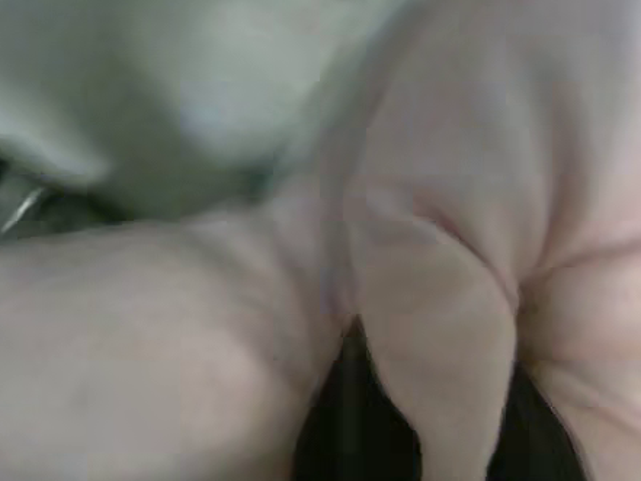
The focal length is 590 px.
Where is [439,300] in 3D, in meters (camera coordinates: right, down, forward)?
(0.016, 0.008, 0.080)

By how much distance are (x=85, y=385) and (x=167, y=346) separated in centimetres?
1.2

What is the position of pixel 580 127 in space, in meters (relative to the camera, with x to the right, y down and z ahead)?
(0.032, -0.014, 0.071)

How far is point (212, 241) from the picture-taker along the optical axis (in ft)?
0.322

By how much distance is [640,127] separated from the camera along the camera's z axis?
7.0 centimetres

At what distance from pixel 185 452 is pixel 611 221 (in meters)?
0.071

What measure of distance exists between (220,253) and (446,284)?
3.8 cm

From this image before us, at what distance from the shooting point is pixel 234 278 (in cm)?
9.6

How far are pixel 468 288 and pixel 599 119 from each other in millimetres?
27

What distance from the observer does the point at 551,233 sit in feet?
0.256

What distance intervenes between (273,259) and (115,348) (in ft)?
0.088

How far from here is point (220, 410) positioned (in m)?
0.094

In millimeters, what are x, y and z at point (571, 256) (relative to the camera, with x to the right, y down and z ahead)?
(35, 2, 80)

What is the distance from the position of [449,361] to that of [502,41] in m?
0.044

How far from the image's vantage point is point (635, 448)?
0.077m

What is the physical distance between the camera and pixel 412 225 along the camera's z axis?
0.075 m

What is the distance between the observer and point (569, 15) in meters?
0.078

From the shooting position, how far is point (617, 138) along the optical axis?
0.071 m
